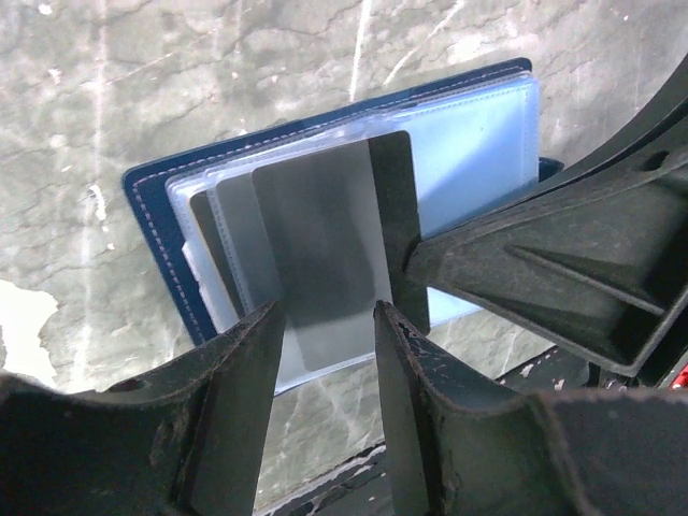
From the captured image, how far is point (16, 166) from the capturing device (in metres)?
0.114

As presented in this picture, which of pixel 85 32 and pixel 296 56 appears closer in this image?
pixel 85 32

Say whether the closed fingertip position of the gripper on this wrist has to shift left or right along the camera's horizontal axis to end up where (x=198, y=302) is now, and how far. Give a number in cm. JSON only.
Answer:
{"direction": "left", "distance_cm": 5.2}

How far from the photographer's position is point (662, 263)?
12.6cm

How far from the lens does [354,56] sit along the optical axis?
5.67 inches

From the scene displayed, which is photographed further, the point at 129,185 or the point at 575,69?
the point at 575,69

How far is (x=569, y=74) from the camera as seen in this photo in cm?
18.9

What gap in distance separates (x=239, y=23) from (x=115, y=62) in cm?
3.7

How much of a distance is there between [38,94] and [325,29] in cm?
8.6

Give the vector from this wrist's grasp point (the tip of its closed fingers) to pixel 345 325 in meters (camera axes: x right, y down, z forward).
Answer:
(0.000, 0.006, 0.016)

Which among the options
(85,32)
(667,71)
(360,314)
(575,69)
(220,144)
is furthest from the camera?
(667,71)

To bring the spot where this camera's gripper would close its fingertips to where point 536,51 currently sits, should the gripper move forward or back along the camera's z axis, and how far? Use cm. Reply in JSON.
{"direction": "forward", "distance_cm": 2.7}

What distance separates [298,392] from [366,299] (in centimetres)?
5.5

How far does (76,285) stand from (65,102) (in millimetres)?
54

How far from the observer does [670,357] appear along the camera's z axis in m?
0.124

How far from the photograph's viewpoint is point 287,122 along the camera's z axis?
0.142 meters

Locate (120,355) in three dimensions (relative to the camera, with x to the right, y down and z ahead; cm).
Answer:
(-7.6, 3.3, 14.4)

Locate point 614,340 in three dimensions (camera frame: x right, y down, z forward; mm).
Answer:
(90, 26, 138)

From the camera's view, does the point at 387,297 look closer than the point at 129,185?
No

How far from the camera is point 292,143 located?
136 mm

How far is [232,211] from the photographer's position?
5.17 inches

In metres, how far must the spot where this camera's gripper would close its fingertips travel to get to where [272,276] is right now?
0.029

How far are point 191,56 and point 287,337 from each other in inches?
3.89

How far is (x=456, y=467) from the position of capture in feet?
0.165

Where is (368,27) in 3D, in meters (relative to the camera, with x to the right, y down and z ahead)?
(0.009, -0.080, 0.143)

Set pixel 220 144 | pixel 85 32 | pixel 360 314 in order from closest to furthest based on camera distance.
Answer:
pixel 85 32 → pixel 220 144 → pixel 360 314

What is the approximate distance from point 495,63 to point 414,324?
111mm
